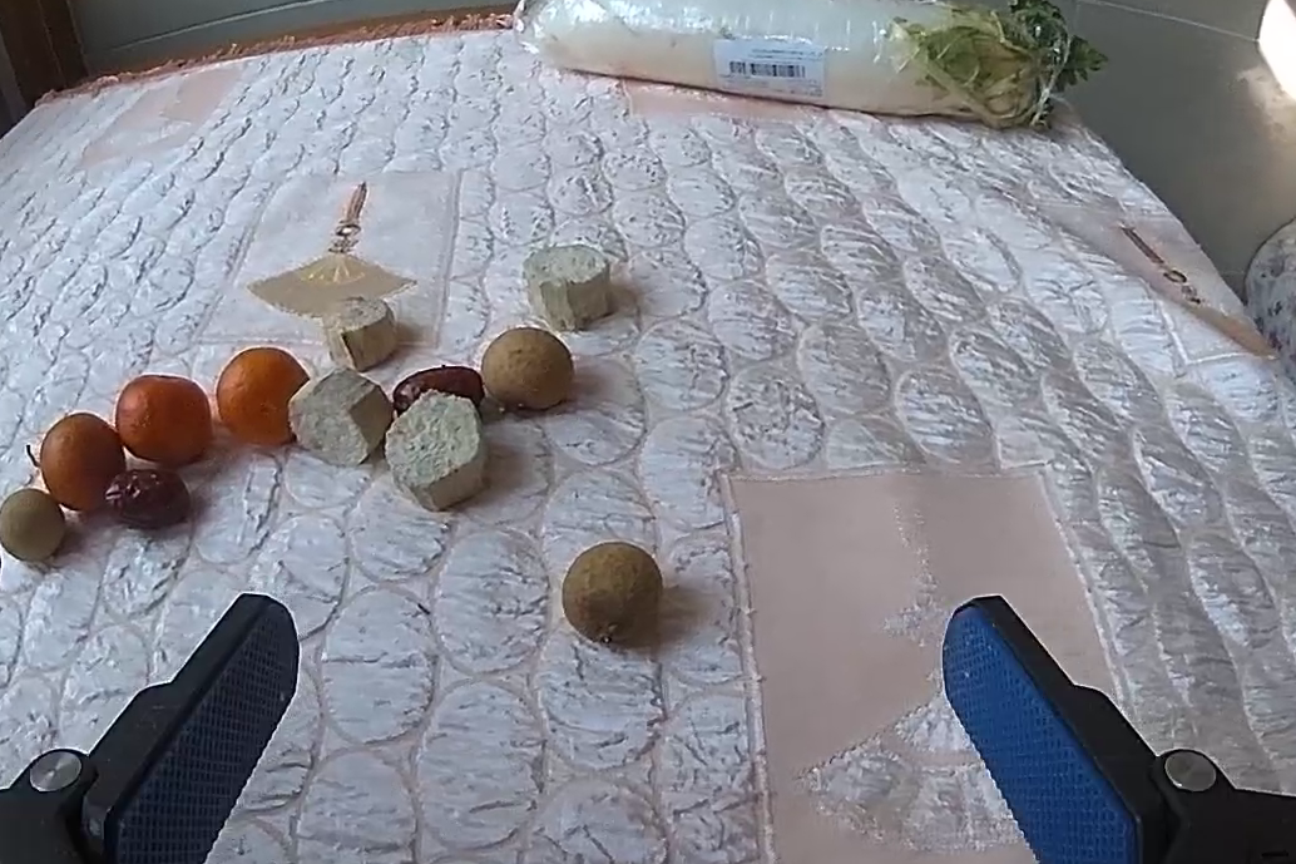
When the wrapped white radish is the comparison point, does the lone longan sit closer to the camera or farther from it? closer
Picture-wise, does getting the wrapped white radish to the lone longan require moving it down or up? down
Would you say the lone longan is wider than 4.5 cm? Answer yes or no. no
